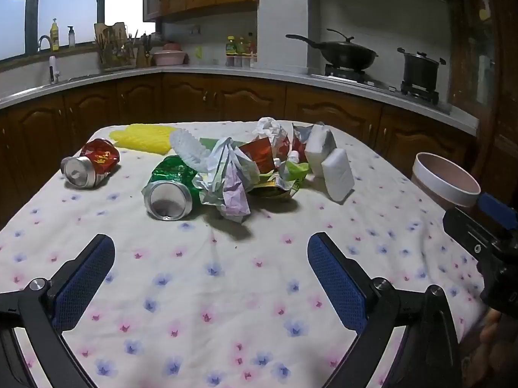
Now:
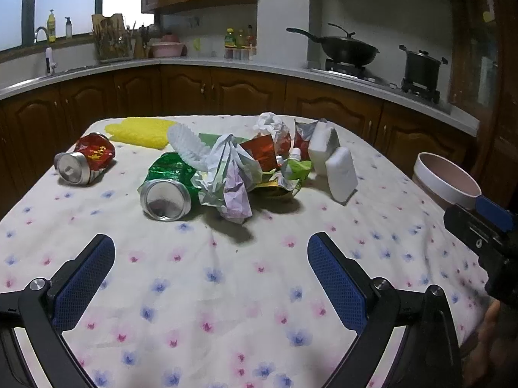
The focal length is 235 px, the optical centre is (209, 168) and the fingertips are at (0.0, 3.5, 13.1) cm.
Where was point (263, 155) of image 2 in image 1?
[261, 157]
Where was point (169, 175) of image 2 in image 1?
[172, 178]
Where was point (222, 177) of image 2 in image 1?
[221, 178]
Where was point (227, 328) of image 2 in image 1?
[227, 318]
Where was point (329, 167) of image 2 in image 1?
[325, 168]
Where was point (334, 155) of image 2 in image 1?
[330, 156]
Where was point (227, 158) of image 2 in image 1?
[226, 160]
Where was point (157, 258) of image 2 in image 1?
[160, 254]
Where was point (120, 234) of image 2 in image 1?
[124, 233]
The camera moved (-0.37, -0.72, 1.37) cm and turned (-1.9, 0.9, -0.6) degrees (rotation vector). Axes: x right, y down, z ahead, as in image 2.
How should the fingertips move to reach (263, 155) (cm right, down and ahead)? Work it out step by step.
In image 1: (261, 157)
Lens distortion: small
Without the rotation = (261, 157) rotated by (1.9, -0.9, 0.6) degrees = (257, 150)
Disparity in x = 257 - 263 = -6 px, too small to triangulate
Depth by eye ~ 28.4 cm
Right of the camera ~ 6.7 cm
Down from the camera ~ -1.6 cm
From the fingertips = (right, down, depth) - fingertips = (6.7, -1.6, 28.4) - (0.0, 3.5, 13.1) = (6.7, -5.1, 15.3) cm
Between the fingers? no
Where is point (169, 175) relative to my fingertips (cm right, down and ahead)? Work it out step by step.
In image 1: (172, 178)
Lens distortion: small
Without the rotation = (172, 178) rotated by (1.9, -0.9, 0.6) degrees = (168, 170)
Disparity in y = 170 - 175 = -5 px, too small to triangulate
Depth by eye ~ 27.9 cm
Right of the camera = (x - centre x) * depth / focal length = (169 - 209) * 27.9 / 235 = -4.7 cm
Down from the camera = (y - centre y) * depth / focal length = (175 - 168) * 27.9 / 235 = 0.8 cm
From the fingertips = (right, down, depth) - fingertips = (-4.7, 0.8, 27.9) - (0.0, 3.5, 13.1) = (-4.7, -2.7, 14.8) cm
Between the fingers? no
